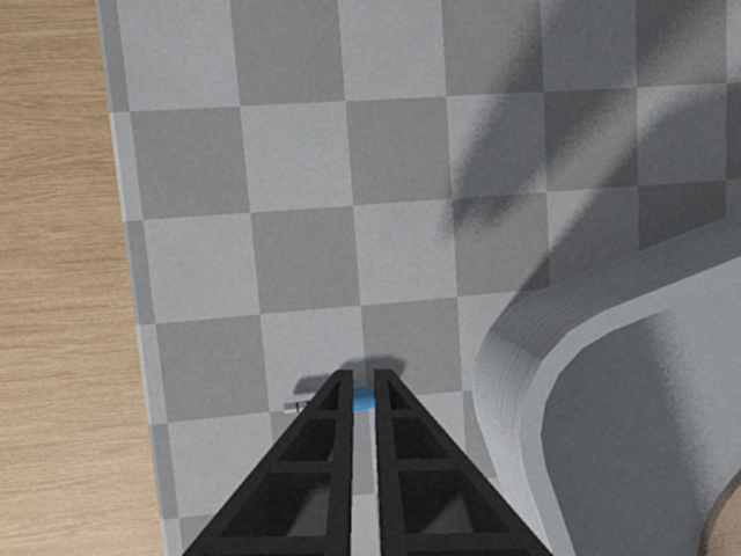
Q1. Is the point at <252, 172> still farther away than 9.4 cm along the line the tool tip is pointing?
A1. No

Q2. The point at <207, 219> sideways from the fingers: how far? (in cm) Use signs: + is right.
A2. -5.0

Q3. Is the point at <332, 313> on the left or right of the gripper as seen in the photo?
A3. left

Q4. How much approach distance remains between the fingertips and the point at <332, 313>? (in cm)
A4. 3.6

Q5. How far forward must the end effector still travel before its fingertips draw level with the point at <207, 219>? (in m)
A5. 0.038

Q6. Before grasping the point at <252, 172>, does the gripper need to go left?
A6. Yes

